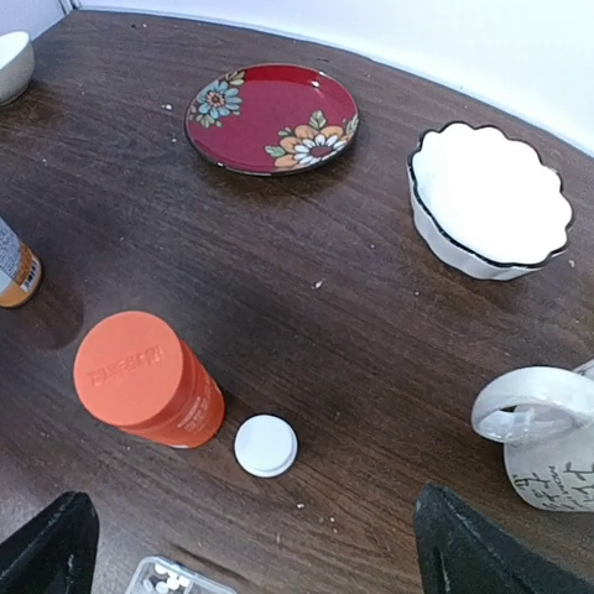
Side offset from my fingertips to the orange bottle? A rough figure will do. Left 0.05m.
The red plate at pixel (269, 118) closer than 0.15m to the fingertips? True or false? False.
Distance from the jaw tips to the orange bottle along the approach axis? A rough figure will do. Roughly 0.08m.
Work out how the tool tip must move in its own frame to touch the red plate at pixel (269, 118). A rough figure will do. Right 0.02m, up 0.09m, forward 0.34m.
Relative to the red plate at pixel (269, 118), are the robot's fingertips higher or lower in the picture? Lower.
